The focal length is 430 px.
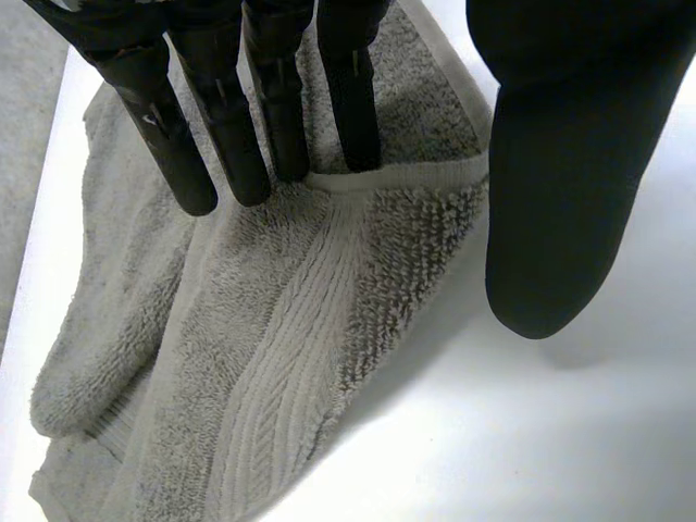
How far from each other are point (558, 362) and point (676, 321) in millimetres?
35

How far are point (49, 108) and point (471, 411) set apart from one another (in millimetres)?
868

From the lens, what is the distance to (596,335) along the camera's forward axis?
0.132m

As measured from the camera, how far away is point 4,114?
672 millimetres

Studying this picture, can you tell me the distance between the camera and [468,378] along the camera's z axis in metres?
0.151

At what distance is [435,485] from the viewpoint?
143 mm

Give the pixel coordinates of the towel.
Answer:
[284,360]

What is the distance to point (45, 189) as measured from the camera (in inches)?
25.44

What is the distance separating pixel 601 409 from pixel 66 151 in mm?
719

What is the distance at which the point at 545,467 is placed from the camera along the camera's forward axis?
0.129m

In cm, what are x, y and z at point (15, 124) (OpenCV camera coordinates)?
(-53.5, -22.5, 68.0)

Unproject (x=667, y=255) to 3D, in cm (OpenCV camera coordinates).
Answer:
(9.7, -0.3, 12.9)

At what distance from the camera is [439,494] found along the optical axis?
141 mm

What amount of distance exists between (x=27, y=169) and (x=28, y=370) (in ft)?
1.178

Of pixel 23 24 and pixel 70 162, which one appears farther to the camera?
pixel 23 24

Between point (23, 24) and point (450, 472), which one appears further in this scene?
point (23, 24)

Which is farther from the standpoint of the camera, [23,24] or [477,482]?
[23,24]

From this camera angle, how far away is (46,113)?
0.722 m
